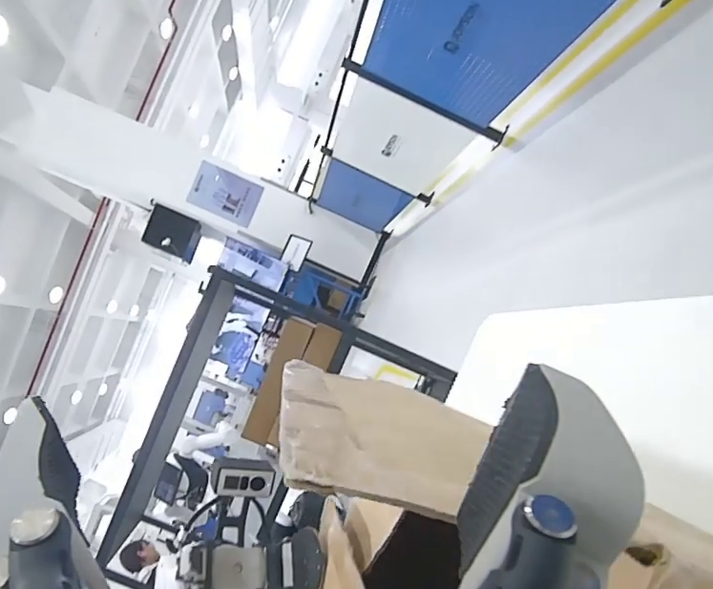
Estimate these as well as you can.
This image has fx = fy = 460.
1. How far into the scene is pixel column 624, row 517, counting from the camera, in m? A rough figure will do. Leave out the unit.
0.07
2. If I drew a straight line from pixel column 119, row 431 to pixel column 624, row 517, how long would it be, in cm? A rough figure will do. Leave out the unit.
629
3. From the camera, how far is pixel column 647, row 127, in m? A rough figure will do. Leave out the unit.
1.71
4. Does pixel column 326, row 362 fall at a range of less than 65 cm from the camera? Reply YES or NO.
NO
